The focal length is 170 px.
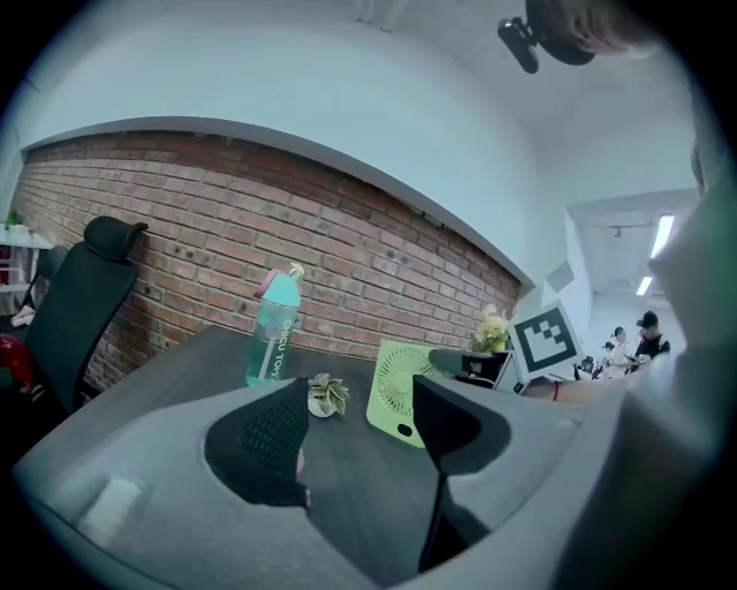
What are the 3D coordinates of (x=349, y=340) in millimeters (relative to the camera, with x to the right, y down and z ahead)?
(-60, 191, 667)

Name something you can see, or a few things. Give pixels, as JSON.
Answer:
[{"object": "fan", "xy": [400, 393]}]

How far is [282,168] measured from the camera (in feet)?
1.754

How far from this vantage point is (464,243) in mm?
842

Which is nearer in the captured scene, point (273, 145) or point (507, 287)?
point (273, 145)

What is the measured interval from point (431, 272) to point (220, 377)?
32.82 inches

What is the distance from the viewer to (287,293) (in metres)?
0.313

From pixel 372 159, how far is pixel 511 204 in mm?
911

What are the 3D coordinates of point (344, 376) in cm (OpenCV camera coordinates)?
(-6.0, 25.5, 49.4)

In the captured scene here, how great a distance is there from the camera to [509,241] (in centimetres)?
79.0

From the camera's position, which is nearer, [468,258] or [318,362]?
[318,362]

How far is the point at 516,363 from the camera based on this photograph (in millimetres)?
142

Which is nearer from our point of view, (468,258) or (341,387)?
(341,387)

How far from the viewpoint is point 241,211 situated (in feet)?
1.655

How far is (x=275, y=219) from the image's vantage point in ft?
1.804

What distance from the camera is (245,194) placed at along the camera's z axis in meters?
0.503

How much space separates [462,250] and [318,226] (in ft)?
2.379

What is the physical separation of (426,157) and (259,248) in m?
0.728
